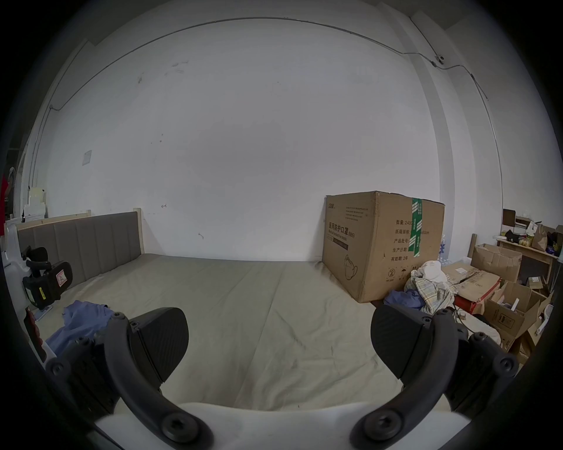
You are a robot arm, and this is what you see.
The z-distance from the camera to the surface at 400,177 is 123.5 cm.
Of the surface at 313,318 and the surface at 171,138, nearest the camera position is the surface at 313,318.
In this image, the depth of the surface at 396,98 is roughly 111.4 cm.
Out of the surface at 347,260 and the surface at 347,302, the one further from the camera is the surface at 347,260.
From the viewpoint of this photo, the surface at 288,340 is 44.2 cm away.
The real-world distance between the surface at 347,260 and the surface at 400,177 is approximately 105.9 cm.
